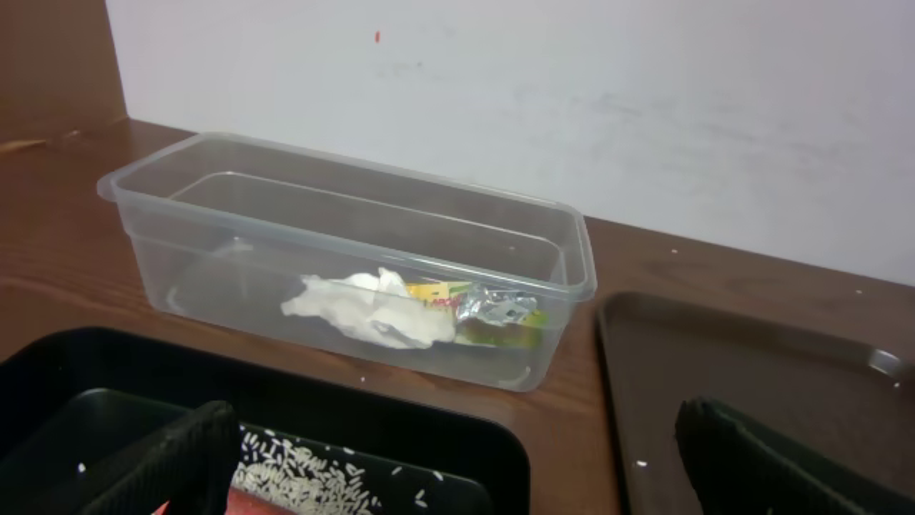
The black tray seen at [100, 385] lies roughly 27.6 centimeters from the fingertips.
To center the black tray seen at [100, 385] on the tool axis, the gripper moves 21.1 centimeters to the left and 11.3 centimeters down.
